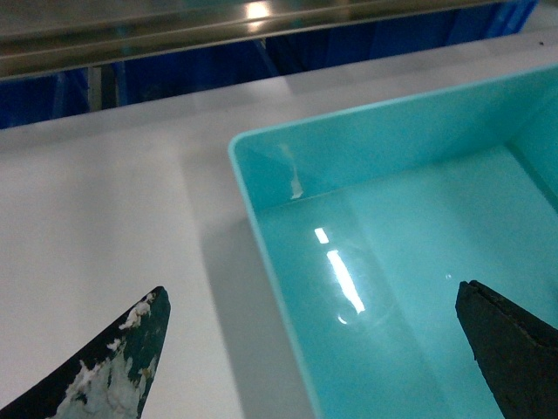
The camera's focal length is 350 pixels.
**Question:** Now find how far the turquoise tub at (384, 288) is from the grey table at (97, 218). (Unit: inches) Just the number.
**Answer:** 10.1

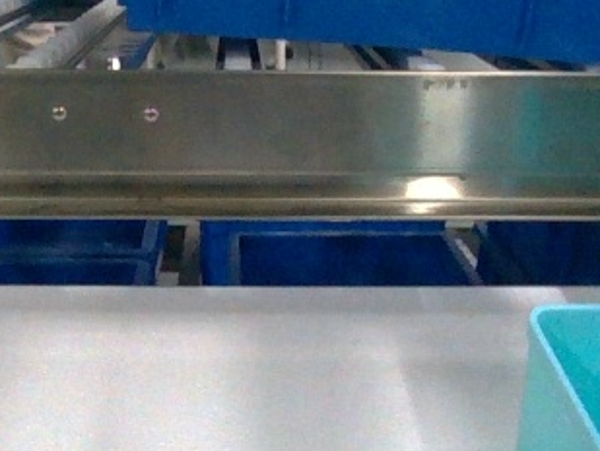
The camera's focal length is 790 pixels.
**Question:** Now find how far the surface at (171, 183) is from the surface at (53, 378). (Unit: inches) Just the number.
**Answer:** 5.8

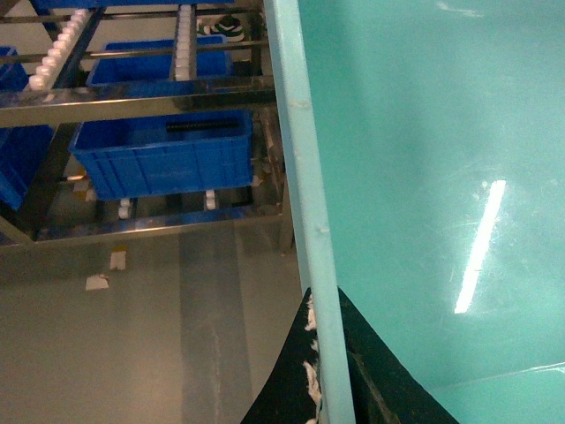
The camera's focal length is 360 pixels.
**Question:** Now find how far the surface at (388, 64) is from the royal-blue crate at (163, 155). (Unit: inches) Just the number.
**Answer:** 30.0

